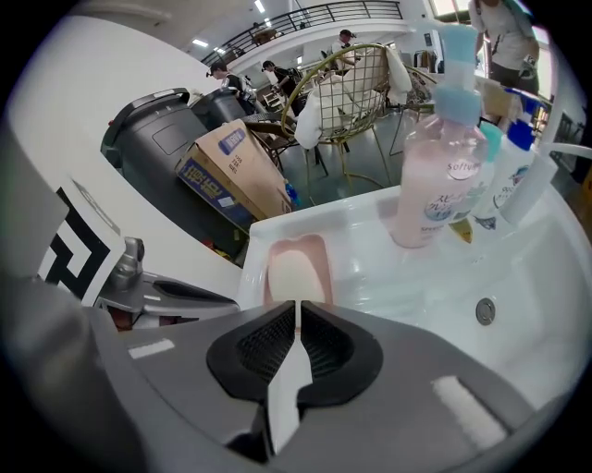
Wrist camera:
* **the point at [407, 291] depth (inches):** 5.5
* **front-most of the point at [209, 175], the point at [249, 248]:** point at [249, 248]
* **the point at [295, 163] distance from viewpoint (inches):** 61.9
